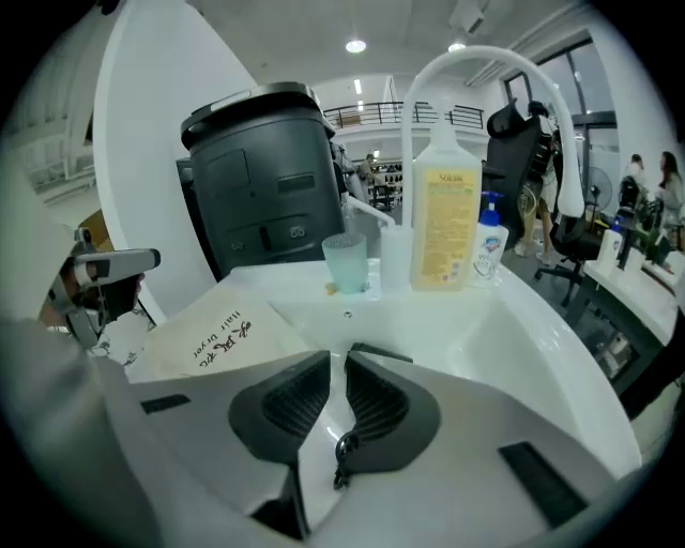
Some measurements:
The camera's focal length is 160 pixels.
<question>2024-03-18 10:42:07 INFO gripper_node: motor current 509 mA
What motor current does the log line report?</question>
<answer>The log line reports a motor current of 509 mA.</answer>
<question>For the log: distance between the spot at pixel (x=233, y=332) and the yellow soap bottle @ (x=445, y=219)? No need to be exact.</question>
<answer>Looks like 37 centimeters.</answer>
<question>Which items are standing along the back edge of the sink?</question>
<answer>A cup, a faucet and two bottles</answer>
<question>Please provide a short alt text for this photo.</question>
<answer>A wrist-mounted or hand-held gripper reaches over a washbasin in a large, bright indoor workspace.</answer>
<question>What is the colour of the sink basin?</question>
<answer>White</answer>
